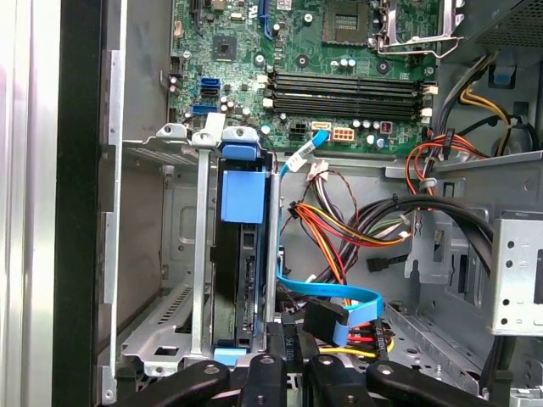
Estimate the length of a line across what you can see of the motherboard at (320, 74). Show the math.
Actual span ≈ 24.0 cm
Edges: (171, 69), (434, 79)
Span in pixels = √((434 - 171)² + (79 - 69)²) = 263 px
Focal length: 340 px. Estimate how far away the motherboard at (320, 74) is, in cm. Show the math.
Depth = focal length × actual span / span in pixels = 340 × 24.0 / 263 = 31.0 cm
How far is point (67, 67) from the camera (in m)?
0.150
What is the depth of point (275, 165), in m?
0.187
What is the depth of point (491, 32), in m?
0.260
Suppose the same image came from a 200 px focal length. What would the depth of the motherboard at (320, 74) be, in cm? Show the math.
Depth = focal length × actual span / span in pixels = 200 × 24.0 / 263 = 18.3 cm
